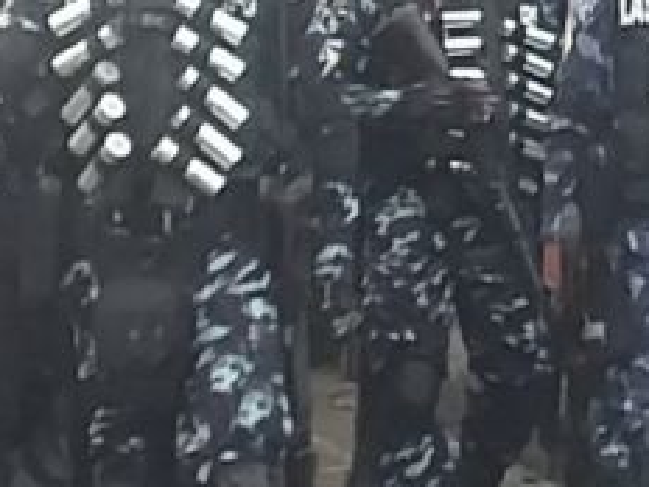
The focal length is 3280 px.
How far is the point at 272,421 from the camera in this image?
21.3 ft

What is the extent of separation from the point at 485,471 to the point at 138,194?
2381mm

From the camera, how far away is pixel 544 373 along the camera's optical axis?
27.7ft

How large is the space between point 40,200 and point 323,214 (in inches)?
23.9

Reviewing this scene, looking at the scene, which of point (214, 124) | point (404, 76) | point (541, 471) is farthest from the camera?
point (541, 471)

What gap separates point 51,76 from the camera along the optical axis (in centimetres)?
660

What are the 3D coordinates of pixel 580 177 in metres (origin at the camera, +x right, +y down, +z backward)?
(0.54, -0.14, -6.87)

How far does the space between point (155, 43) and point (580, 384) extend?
2036mm

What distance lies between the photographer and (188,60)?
6.48m

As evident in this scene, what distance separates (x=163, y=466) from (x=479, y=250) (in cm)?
192

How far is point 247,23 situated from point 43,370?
37.9 inches

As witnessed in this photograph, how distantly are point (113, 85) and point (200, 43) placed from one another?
0.19m

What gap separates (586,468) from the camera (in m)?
8.73

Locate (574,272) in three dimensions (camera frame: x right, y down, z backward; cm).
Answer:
(53, 6, -692)

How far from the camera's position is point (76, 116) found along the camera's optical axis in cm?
656

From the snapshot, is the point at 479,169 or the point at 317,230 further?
the point at 479,169

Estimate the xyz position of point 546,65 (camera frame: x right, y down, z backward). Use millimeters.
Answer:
(575, -460, -8466)

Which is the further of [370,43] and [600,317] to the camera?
[370,43]

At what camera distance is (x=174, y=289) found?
6494 mm

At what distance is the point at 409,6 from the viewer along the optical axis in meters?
8.22

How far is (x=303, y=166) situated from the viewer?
261 inches

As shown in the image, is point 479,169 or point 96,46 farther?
point 479,169

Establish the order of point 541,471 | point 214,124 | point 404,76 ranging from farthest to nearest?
point 541,471 → point 404,76 → point 214,124
